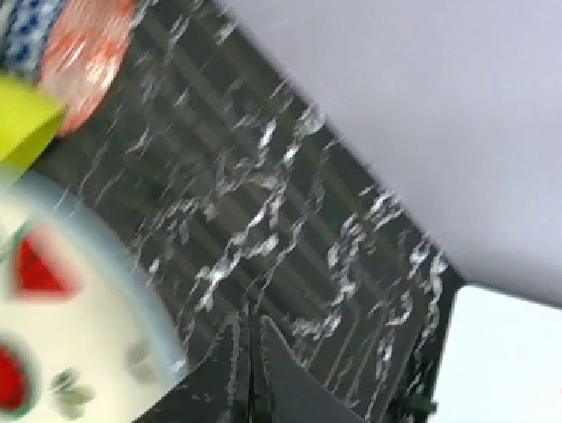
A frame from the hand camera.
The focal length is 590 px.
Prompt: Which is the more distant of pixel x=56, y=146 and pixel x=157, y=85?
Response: pixel x=157, y=85

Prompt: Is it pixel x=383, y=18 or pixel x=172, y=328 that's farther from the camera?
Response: pixel x=383, y=18

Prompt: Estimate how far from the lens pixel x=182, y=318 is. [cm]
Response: 48.7

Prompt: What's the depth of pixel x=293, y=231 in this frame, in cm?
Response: 60.2

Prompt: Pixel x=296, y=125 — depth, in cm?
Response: 64.8

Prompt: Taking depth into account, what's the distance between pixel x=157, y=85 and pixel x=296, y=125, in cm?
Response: 17.2

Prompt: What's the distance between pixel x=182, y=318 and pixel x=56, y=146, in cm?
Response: 17.1

